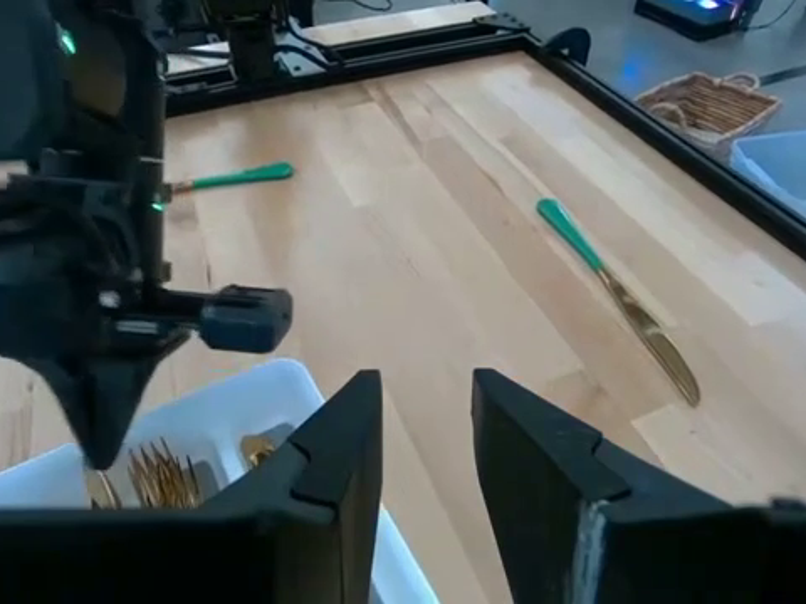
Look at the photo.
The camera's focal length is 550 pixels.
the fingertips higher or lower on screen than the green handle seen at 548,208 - lower
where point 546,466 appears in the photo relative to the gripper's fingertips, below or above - below
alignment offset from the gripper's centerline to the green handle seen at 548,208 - right: 146mm / down: 43mm
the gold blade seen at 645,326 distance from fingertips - 367mm
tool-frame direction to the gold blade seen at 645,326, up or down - down
